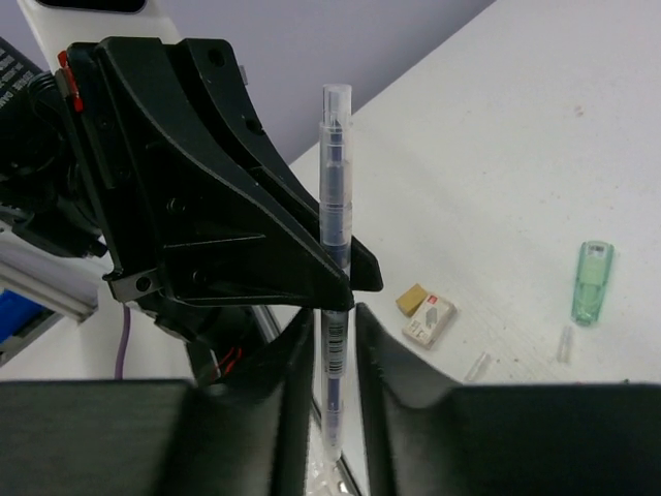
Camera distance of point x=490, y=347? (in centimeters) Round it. About 39 centimeters
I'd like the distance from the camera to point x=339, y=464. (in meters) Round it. About 0.39 meters
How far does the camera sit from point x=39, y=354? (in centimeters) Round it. About 72 centimeters
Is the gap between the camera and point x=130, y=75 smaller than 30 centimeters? Yep
